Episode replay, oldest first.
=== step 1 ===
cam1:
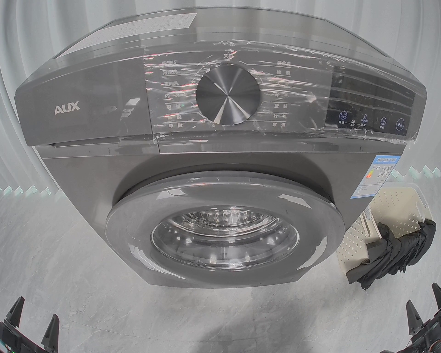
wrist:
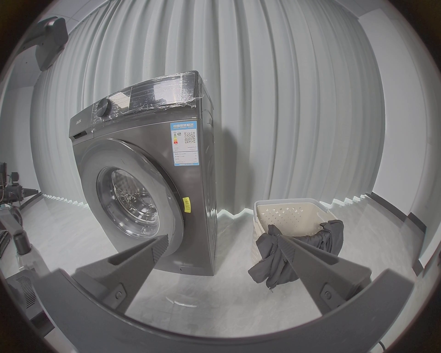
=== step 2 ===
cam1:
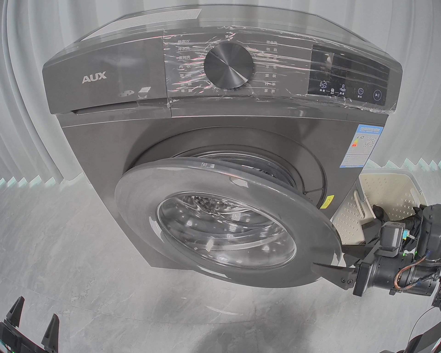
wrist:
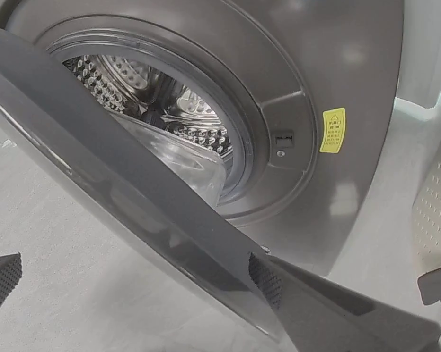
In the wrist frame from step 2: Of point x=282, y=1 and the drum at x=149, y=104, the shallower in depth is point x=282, y=1.
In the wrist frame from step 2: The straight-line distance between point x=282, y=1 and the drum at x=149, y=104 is 56.2 cm.
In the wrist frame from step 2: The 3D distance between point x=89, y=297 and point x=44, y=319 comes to 19.0 cm.
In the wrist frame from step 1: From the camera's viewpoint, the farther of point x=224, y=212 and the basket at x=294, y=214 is point x=224, y=212.
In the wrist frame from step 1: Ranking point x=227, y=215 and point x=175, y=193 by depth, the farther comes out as point x=227, y=215.
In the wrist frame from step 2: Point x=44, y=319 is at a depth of 62.6 cm.
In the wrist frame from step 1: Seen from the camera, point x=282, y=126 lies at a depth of 80.1 cm.
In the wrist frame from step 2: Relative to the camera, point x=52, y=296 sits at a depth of 67.8 cm.
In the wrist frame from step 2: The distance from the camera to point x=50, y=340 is 58.1 cm.
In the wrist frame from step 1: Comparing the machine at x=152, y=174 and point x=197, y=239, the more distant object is point x=197, y=239.
